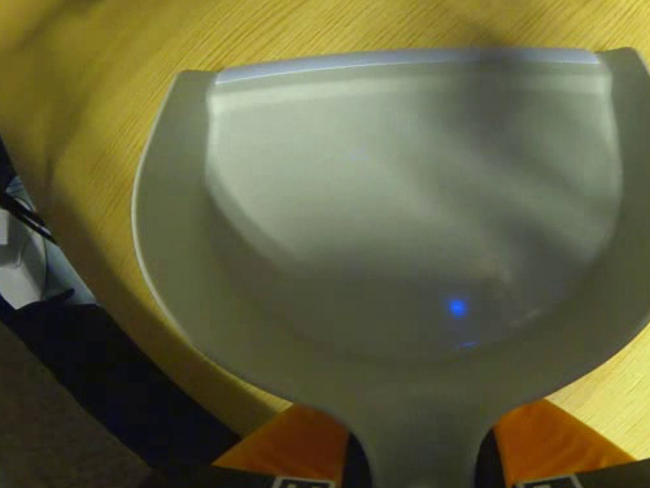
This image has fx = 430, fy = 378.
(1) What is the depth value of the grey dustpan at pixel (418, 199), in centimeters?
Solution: About 15.9 centimeters.
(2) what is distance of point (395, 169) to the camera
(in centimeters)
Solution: About 16.1 centimeters.
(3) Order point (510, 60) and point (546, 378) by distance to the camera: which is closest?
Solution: Point (546, 378).
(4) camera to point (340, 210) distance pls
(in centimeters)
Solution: About 16.7 centimeters.
